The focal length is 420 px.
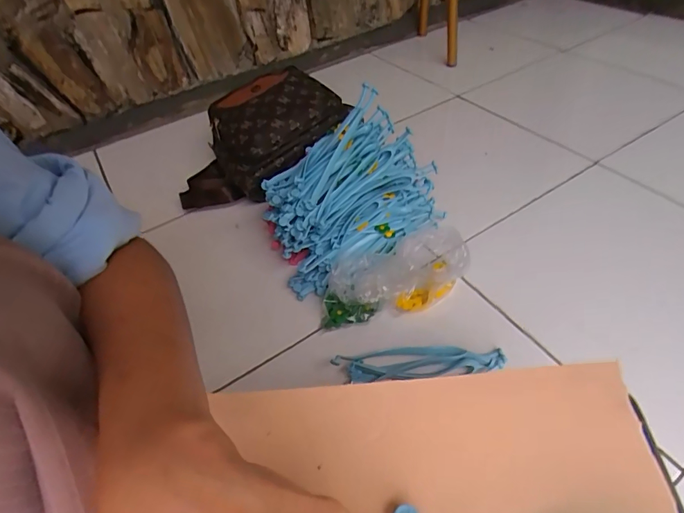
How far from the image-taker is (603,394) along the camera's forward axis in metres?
0.234

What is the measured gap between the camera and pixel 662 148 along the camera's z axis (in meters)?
0.782

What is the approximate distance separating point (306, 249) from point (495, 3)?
1.042 m

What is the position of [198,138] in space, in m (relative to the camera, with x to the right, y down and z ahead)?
(-0.331, -0.276, 1.030)

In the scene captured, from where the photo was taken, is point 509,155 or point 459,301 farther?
point 509,155

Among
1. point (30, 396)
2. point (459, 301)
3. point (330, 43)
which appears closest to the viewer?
point (30, 396)

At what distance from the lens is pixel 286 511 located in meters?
0.161

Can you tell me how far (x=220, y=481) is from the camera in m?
0.165

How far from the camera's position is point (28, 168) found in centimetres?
25.2

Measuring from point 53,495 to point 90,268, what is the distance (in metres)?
0.121

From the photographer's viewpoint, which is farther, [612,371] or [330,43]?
[330,43]

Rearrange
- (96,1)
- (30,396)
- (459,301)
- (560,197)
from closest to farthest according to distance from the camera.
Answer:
(30,396)
(459,301)
(560,197)
(96,1)

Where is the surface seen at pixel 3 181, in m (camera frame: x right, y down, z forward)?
(-0.167, -0.037, 0.230)

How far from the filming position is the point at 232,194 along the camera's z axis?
78.2cm

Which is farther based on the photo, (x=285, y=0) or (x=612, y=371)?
(x=285, y=0)

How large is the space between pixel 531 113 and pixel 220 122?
0.786 m

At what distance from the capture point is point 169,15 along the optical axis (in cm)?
95.5

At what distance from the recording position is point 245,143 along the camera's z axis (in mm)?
756

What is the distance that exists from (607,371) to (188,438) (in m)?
0.232

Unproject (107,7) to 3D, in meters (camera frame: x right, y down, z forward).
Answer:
(-0.474, -0.509, 0.920)

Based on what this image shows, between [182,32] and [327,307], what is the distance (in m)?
0.769

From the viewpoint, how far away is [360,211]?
629 mm

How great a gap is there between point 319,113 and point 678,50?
90.1 centimetres
